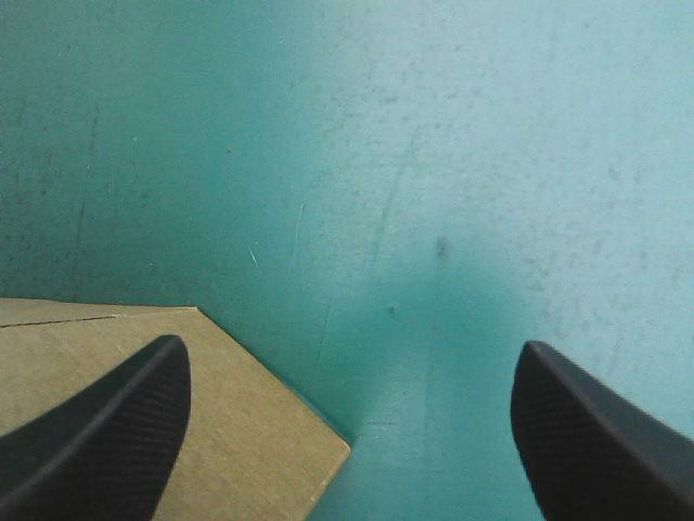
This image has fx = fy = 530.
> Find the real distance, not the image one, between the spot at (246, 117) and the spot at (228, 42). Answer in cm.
About 4.0 centimeters.
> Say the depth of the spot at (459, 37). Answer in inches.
Approximately 10.0 inches.
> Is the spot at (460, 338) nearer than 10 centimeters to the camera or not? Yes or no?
no
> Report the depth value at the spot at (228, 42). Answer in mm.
About 277 millimeters from the camera.
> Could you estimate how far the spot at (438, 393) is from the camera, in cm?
The camera is 25.1 centimeters from the spot at (438, 393).
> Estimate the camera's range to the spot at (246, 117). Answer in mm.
It's roughly 275 millimeters from the lens.
